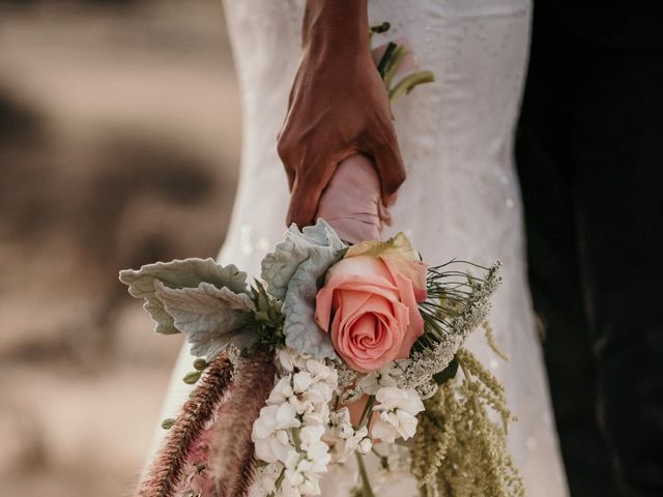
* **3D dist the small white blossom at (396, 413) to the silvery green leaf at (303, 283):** 97 millimetres
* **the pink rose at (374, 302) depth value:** 730 millimetres
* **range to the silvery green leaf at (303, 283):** 738 millimetres
